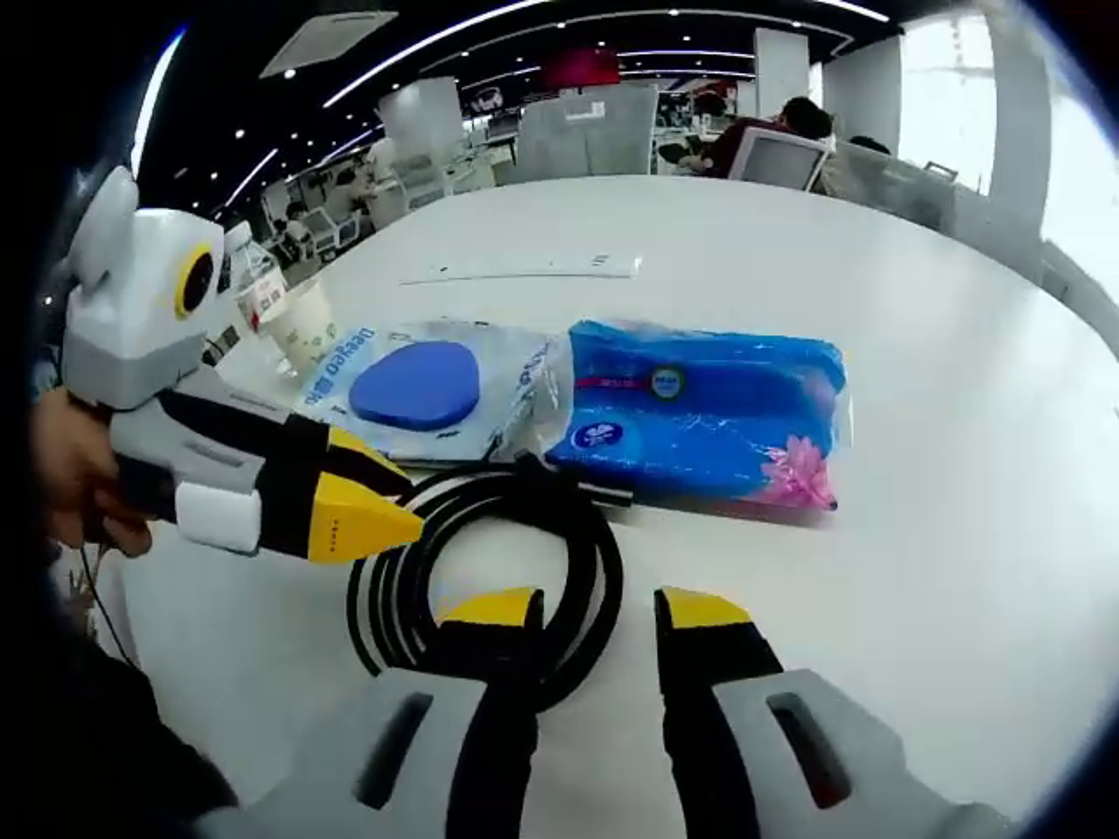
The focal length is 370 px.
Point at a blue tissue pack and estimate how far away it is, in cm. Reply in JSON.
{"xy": [708, 429], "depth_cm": 17.2}
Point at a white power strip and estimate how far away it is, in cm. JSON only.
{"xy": [516, 268], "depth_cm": 37.8}
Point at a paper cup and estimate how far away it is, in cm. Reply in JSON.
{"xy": [301, 327], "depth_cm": 23.5}
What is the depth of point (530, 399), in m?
0.204
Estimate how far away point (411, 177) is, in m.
2.322
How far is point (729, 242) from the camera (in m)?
0.384
